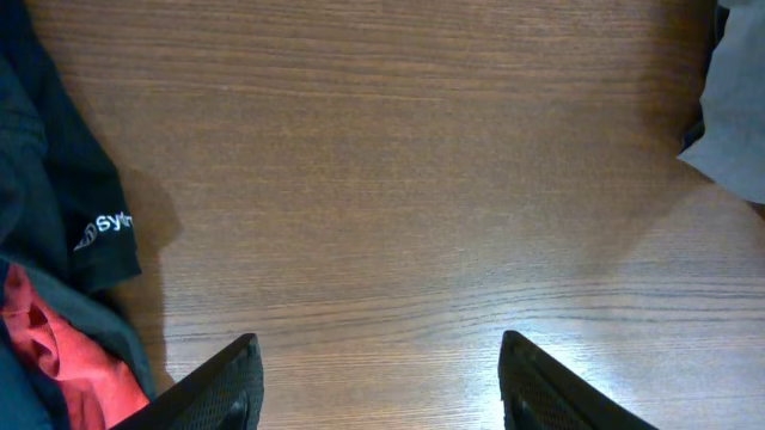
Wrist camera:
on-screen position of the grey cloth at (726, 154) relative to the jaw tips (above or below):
above
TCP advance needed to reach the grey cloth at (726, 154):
185 mm
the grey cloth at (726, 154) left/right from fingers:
236 mm right
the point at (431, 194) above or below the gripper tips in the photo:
above
